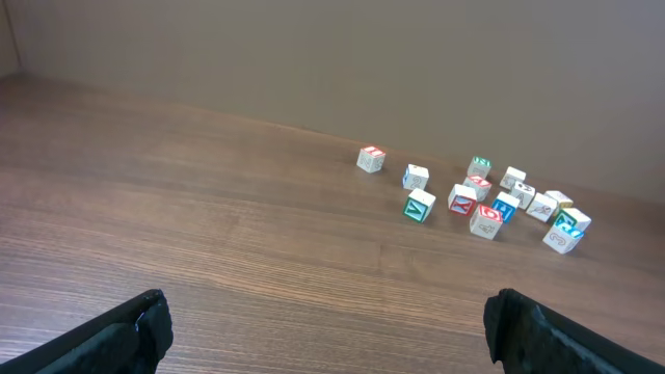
<question>How far is pixel <454, 349> from pixel <434, 326>?
[a] 1.0 in
[b] 7.0 in
[c] 3.6 in
[d] 1.9 in</question>
<answer>a</answer>
<question>Can you tell me which is farther away, pixel <192, 88> or pixel <227, 262>?
[a] pixel <192, 88>
[b] pixel <227, 262></question>
<answer>a</answer>
<question>What's the z-distance of pixel <98, 259> from the camera?
[a] 24.9 in
[b] 11.6 in</question>
<answer>b</answer>
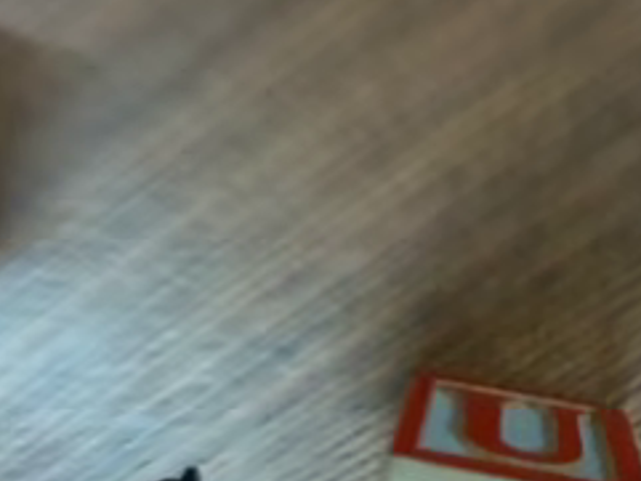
<question>How far is pixel <413, 49> from pixel <121, 73>?
[a] 2.4 in
[b] 1.7 in
[c] 3.5 in
[d] 4.9 in</question>
<answer>b</answer>
<question>Can you tell me which is farther away, pixel <589, 6> or pixel <222, 373>?
[a] pixel <589, 6>
[b] pixel <222, 373></question>
<answer>b</answer>
<question>What's the z-distance of pixel <62, 322> from the camera?
[a] 5.4 in
[b] 2.5 in
[c] 3.7 in</question>
<answer>a</answer>
